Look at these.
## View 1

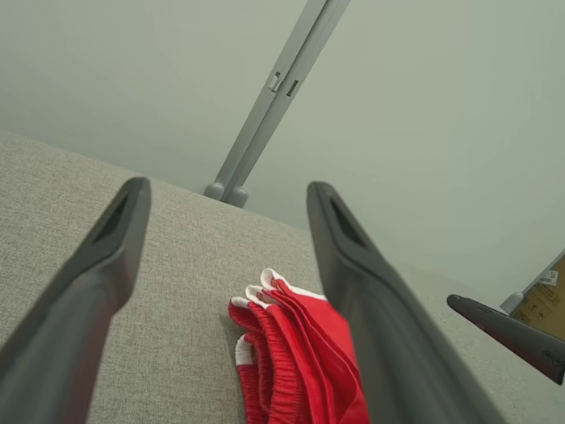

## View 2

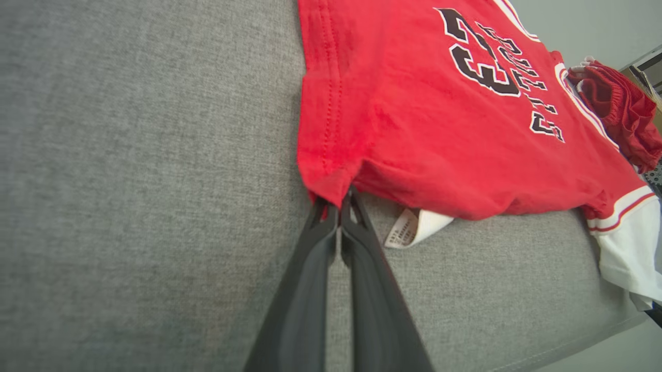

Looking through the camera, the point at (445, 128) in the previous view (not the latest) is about 89 cm away.
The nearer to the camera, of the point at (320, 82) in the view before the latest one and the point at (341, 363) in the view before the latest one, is the point at (341, 363) in the view before the latest one.
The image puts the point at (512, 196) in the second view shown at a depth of 15 cm.
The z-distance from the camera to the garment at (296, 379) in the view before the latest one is 24 cm.
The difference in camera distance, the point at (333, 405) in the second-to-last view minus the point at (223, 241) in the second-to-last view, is -16 cm.
